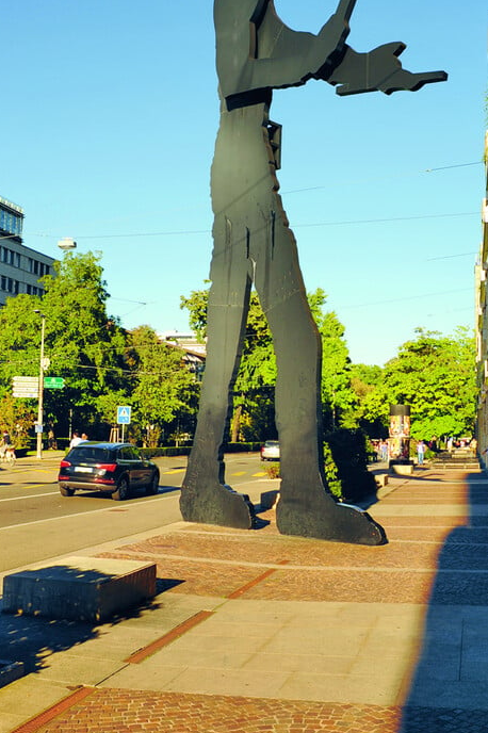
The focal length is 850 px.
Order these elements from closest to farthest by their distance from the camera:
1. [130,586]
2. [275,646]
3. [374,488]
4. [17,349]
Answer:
1. [275,646]
2. [130,586]
3. [374,488]
4. [17,349]

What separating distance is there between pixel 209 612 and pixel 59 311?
159 feet

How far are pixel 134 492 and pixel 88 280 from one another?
33332 mm

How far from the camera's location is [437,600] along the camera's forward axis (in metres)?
9.93

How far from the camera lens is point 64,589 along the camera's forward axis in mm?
9039

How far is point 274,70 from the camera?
14895mm

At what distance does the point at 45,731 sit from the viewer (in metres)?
5.82

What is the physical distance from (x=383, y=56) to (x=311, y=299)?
3943cm

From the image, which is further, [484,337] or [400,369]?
[400,369]

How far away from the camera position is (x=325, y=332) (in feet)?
157

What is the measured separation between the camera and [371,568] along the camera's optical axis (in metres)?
12.3

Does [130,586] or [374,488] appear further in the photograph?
[374,488]

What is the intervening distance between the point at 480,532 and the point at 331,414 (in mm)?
22131

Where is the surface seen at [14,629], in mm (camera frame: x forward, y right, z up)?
(8677, -2292, -2632)

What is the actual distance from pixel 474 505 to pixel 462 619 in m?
15.1

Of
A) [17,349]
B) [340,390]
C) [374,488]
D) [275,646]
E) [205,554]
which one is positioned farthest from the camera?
[17,349]

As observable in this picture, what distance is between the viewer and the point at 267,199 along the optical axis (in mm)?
15691

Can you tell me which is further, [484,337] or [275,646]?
[484,337]

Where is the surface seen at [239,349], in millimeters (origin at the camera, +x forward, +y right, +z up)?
(16187, -82, 312)

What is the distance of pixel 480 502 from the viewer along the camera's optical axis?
24.5 metres

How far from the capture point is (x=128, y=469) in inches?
1032

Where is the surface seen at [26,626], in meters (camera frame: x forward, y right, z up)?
(8.78, -2.20, -2.64)

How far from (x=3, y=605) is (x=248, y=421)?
67817 millimetres
